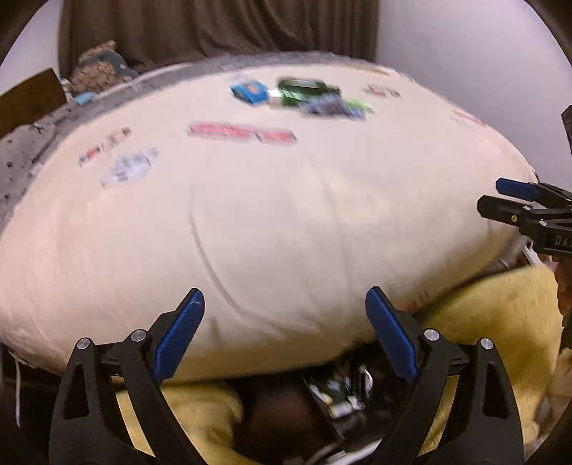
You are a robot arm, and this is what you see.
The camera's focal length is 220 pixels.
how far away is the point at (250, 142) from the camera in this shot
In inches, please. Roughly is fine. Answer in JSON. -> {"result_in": 9}
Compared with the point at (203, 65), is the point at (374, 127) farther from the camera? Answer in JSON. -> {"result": false}
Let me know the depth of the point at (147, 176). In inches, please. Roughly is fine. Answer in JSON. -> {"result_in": 7}
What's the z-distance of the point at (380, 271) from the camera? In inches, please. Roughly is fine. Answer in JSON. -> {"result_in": 6}
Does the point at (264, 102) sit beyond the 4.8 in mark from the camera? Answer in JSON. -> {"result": true}
